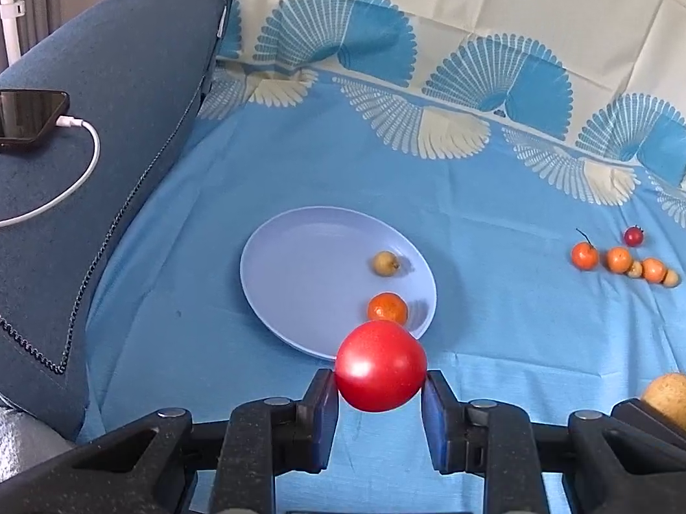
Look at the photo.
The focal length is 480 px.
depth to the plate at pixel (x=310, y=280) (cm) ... 47
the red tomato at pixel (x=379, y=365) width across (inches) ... 1
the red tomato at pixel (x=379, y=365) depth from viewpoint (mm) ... 136
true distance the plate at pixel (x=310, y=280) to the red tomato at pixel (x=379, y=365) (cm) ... 34
